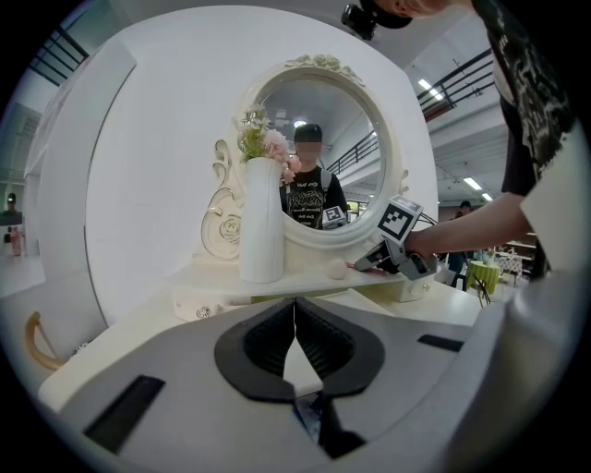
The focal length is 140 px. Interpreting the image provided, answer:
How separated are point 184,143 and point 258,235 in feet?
1.146

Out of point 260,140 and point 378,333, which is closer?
point 378,333

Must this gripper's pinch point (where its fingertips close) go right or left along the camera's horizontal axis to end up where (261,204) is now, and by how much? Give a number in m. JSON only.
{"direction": "left", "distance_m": 0.067}

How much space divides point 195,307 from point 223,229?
18.2 centimetres

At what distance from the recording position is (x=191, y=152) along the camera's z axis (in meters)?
0.289

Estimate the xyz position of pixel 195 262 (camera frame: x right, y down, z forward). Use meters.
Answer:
(-0.258, 0.074, 0.315)

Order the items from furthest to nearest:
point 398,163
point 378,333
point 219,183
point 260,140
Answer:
point 398,163, point 219,183, point 260,140, point 378,333

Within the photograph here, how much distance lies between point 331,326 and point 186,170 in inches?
17.29

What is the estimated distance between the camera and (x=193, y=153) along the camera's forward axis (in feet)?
0.951

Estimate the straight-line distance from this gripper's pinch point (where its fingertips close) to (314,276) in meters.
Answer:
0.194

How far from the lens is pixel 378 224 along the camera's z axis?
0.808ft

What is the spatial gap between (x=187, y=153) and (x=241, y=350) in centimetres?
44.5

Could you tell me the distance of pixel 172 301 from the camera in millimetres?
213

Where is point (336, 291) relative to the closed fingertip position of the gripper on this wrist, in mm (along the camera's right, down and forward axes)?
(80, 65, 159)

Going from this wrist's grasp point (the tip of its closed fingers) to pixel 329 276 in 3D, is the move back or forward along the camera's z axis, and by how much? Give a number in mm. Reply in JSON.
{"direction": "forward", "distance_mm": 178}

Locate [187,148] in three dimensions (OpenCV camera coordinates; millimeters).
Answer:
(-288, -234, 286)

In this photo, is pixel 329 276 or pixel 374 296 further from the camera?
pixel 374 296

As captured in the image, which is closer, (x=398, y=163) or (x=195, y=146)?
(x=195, y=146)

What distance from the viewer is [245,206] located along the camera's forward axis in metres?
0.258

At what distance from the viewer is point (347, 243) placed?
0.374 meters

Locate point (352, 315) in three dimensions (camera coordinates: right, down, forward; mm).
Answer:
(35, 49, 73)

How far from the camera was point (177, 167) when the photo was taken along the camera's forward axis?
0.291 metres

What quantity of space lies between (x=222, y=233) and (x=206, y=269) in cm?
9.4

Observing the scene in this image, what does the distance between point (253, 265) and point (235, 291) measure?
0.183 feet

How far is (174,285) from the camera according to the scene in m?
0.206

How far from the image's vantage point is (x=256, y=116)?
20.2 cm

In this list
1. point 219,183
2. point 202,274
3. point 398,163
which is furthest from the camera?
point 398,163
